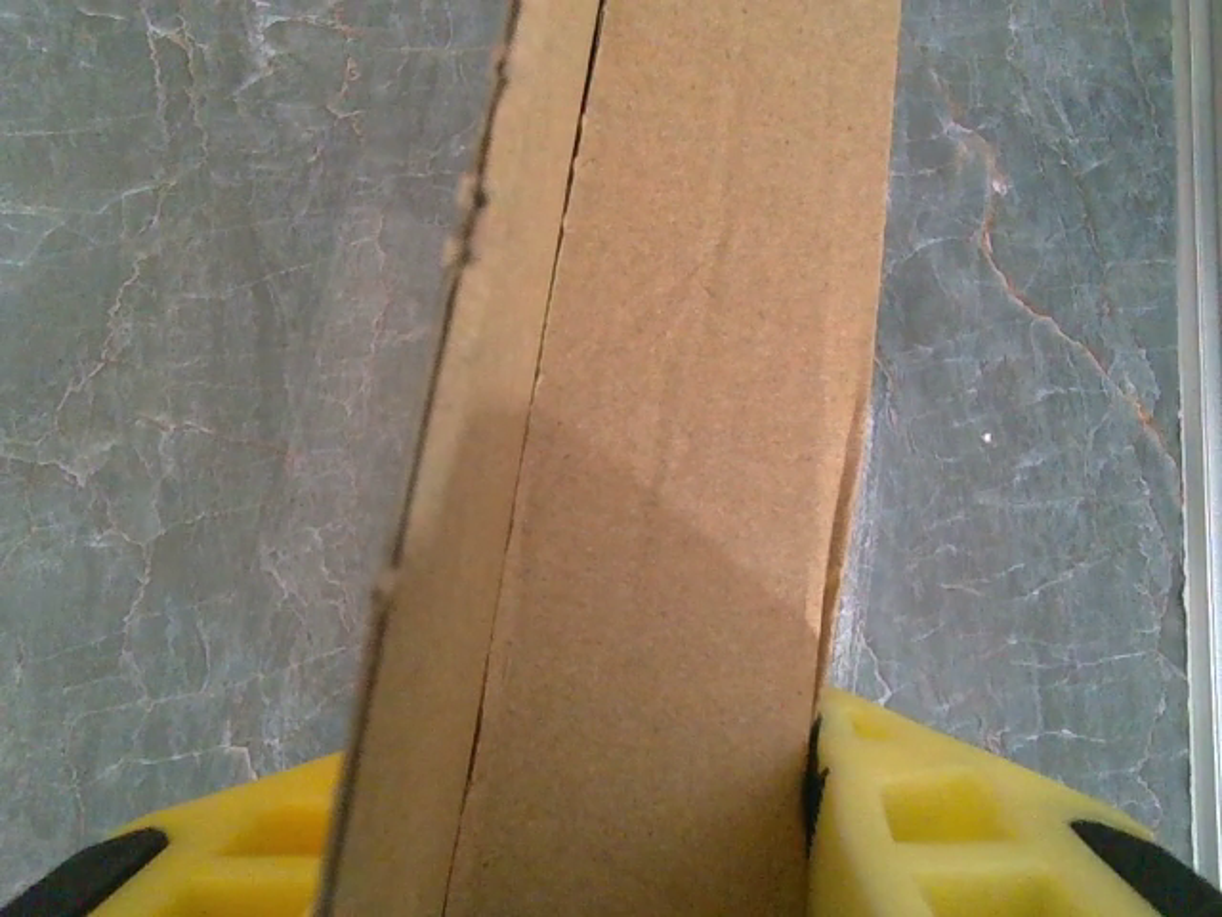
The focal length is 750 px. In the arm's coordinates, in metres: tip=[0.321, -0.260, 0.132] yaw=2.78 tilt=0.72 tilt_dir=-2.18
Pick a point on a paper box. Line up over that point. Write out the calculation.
Paper box: pixel (669, 478)
Spot straight below the gripper: (611, 738)
Error right in the picture ≈ 0.001 m
Error up in the picture ≈ 0.027 m
Picture right, in the arm's axes = (cos(yaw), sin(yaw)) = (cos(2.78), sin(2.78)) = (-0.935, 0.354)
Picture up, in the arm's axes = (-sin(yaw), cos(yaw)) = (-0.354, -0.935)
Move = error right × picture right + error up × picture up = 0.001 × (-0.935, 0.354) + 0.027 × (-0.354, -0.935) = (-0.010, -0.025) m
Target = tip + move = (0.321, -0.260) + (-0.010, -0.025) = (0.311, -0.285) m
Distance to move = √((-0.010)² + (-0.025)²) = 0.027 m
Lined up before moving (within 0.02 m)? 0.027 ≥ 0.02, so no
